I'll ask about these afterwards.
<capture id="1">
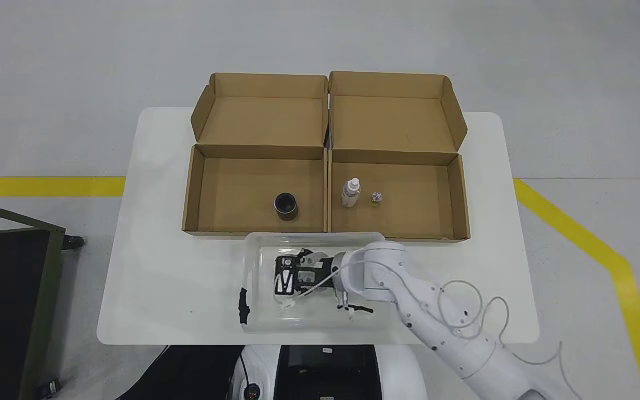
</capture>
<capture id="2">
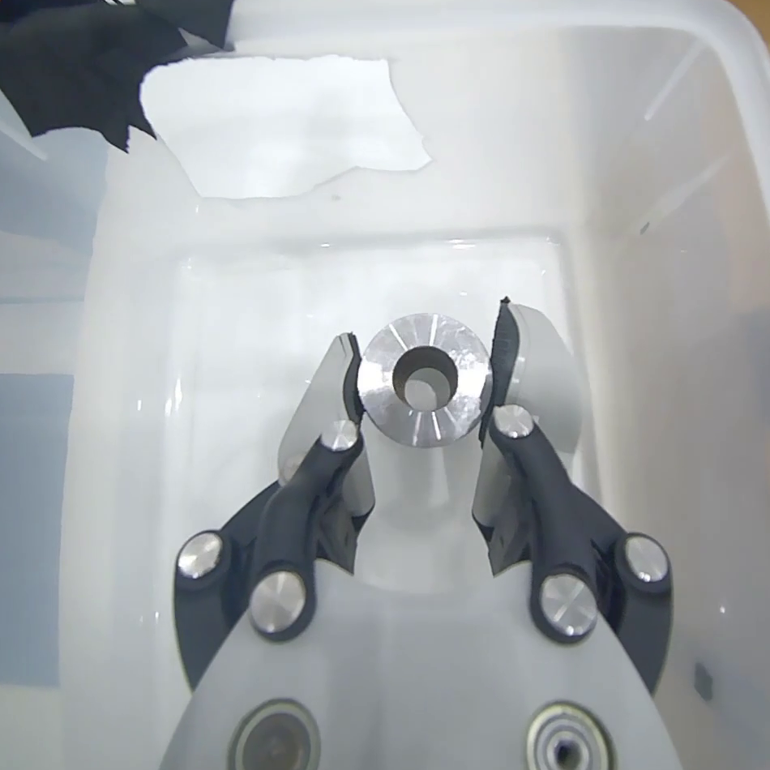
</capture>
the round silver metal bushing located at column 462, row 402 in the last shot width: 1.4in
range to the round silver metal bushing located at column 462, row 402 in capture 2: 4.2in
